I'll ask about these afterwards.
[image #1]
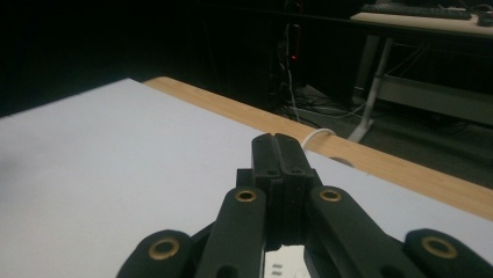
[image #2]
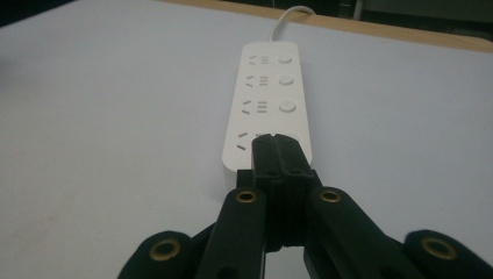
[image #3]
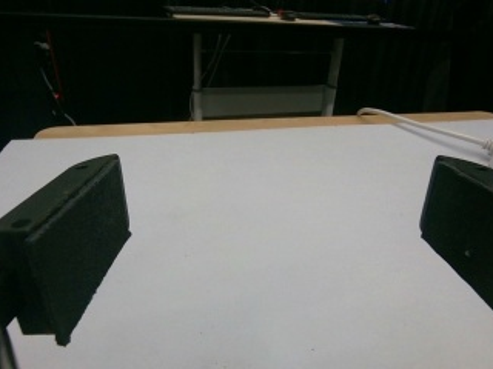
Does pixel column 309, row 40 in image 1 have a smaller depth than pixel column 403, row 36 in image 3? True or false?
False
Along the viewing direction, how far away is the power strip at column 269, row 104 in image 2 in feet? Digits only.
0.8
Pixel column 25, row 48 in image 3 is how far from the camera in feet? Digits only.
4.1
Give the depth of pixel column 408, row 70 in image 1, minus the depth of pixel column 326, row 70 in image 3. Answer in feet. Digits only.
-1.5
